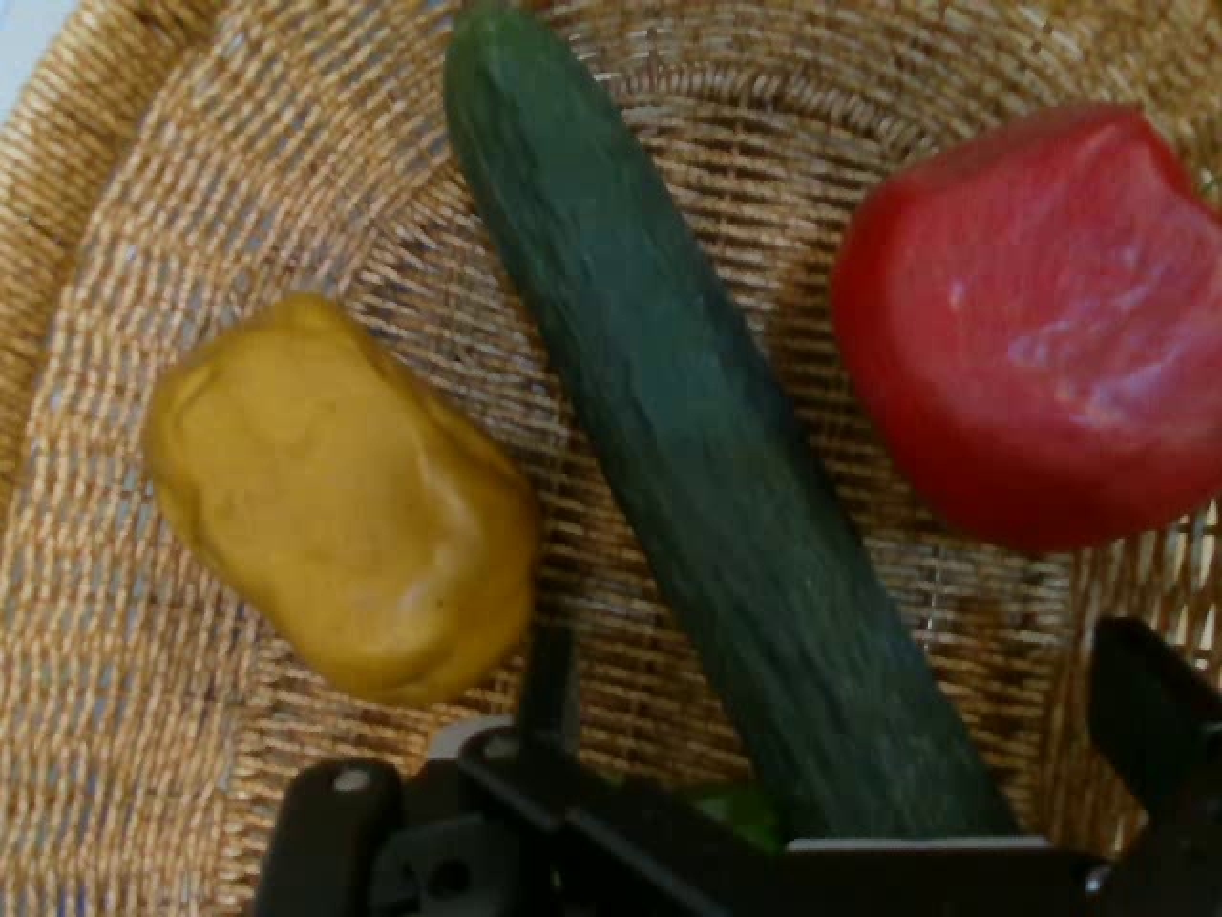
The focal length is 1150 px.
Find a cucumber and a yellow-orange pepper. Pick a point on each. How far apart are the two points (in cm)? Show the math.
Cucumber: at (707, 461), depth ≈ 21.1 cm
Yellow-orange pepper: at (346, 497), depth ≈ 22.0 cm
Gap in the image plane ≈ 6.8 cm
Depth gap = 22.0 - 21.1 = 0.9 cm
Total distance = sqrt(gap in the image plane^2 + depth gap^2) = sqrt(6.8^2 + 0.9^2) = 6.9 cm
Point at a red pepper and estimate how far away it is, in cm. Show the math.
Location: (1041, 325)
Edge pixels: (1026, 119), (1026, 551)
Span in the image = 551 - 119 = 432 px
Actual span ≈ 7.4 cm
Depth = focal length * actual span / span in the image = 1150 * 7.4 / 432 = 19.7 cm
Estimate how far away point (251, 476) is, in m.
0.221
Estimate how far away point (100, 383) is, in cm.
24.7
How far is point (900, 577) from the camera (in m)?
0.250
